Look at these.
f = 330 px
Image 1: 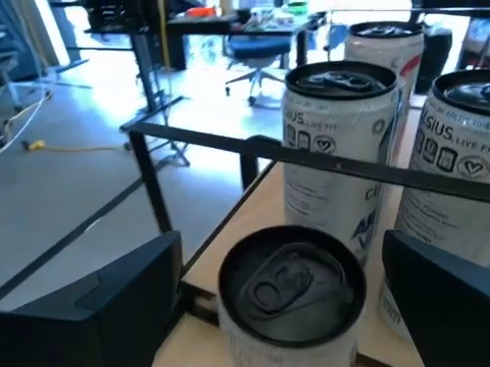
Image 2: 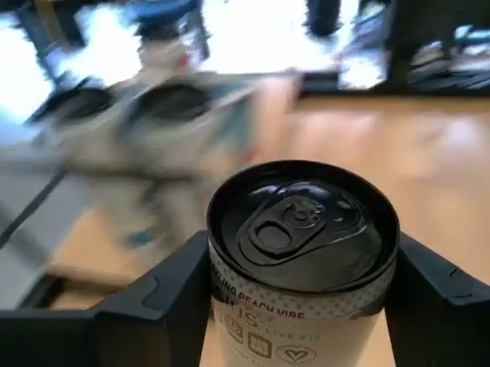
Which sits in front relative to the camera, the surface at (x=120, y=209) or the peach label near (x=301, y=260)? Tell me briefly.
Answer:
It looks like the peach label near (x=301, y=260) is nearer.
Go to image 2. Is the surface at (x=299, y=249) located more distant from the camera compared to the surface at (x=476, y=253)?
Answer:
No.
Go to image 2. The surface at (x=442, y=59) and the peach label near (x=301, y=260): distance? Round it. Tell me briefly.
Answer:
2 ft or so.
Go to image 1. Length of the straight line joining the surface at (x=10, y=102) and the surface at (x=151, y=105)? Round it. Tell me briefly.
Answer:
Best guess: 5 ft.
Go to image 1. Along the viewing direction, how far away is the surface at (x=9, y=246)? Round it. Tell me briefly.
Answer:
That's 5 ft.
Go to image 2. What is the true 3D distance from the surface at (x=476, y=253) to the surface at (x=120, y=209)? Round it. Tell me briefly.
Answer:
Best guess: 1 ft.
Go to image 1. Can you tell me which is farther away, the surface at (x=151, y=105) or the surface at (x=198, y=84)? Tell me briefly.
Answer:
I think the surface at (x=198, y=84).
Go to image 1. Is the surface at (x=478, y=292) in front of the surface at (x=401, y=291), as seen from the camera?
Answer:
Yes.
